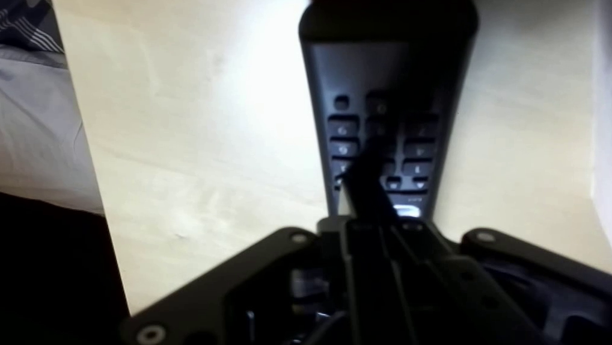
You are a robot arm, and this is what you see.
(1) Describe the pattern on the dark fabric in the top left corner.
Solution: Thin light stripes
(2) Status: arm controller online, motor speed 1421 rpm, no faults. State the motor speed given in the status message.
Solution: The motor speed is 1421 rpm.
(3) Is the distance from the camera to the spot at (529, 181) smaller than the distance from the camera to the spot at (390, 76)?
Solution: nope
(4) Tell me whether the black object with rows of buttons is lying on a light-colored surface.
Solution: Yes, it is lying on a light-colored surface.
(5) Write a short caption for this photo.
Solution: Gripper above a black remote
